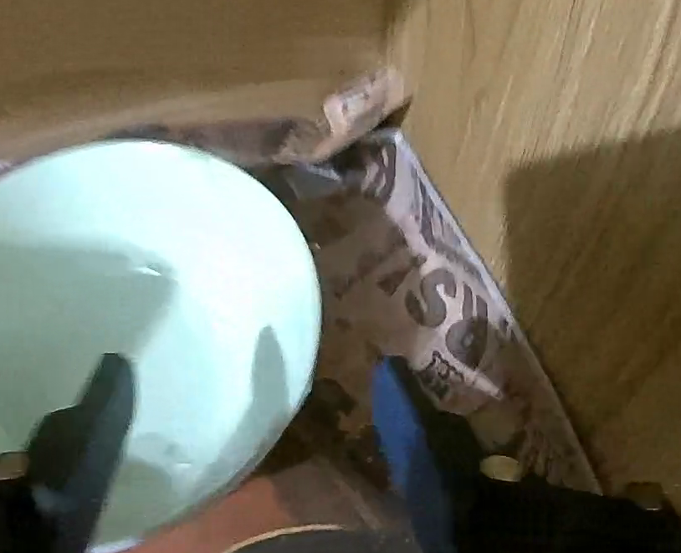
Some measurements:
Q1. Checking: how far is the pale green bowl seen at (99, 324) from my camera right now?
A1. Approx. 0.183 metres

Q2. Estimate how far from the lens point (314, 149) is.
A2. Approx. 0.247 metres

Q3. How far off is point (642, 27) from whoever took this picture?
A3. Approx. 0.080 metres

